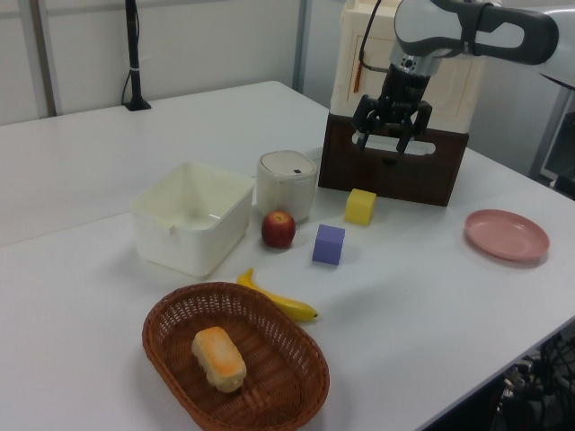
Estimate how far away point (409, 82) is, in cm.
94.2
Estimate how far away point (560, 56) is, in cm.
65.1
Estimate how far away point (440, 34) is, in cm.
75.1
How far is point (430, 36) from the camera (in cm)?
76.3
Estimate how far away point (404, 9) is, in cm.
78.4
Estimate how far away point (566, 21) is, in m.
0.640
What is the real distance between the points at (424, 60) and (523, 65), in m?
0.244
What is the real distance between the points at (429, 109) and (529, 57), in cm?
35.2
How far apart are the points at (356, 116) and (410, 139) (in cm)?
12.5
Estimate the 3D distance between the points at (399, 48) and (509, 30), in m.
0.269
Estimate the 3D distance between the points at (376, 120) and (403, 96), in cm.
6.7
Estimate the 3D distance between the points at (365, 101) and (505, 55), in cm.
31.9
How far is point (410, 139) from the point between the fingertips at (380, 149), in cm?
5.9
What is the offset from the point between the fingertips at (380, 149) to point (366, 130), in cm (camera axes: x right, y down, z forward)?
-3.5, -2.8, -5.4
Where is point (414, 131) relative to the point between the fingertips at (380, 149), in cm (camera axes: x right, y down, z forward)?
6.2, -3.2, -1.7
